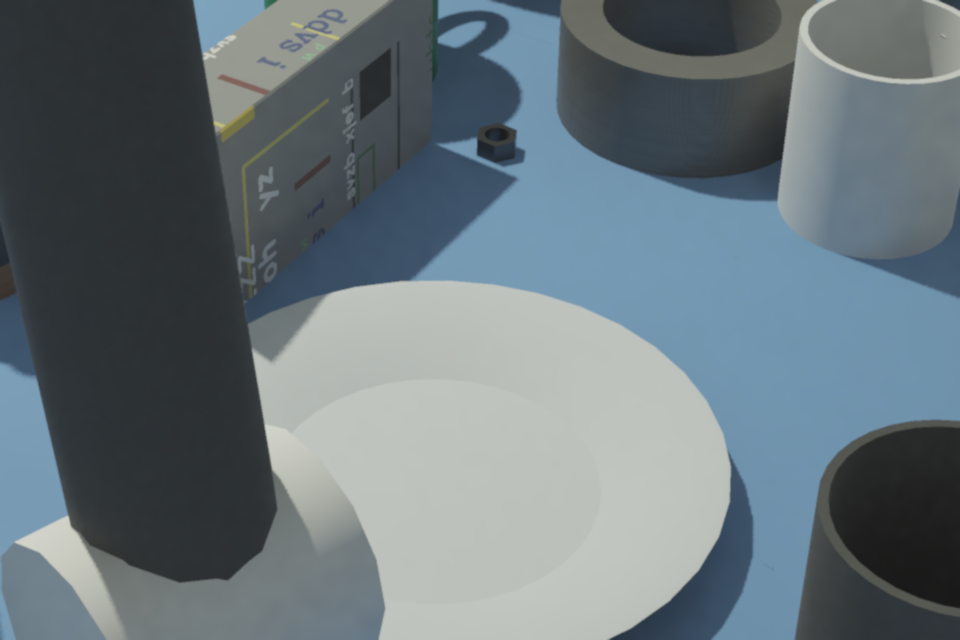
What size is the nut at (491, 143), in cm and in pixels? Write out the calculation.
Physical size ~ 1.6 cm
Edges: (477, 143), (516, 143)
Apparent size = 516 - 477 = 39 px
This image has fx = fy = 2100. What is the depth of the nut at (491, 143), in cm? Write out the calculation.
Distance = focal length * physical size / apparent size = 2100 * 1.6 / 39 = 86.2 cm
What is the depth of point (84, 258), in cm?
46.8
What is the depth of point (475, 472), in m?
0.722
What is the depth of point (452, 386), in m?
0.759
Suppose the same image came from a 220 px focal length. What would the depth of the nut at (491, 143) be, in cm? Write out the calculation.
Distance = focal length * physical size / apparent size = 220 * 1.6 / 39 = 9.0 cm
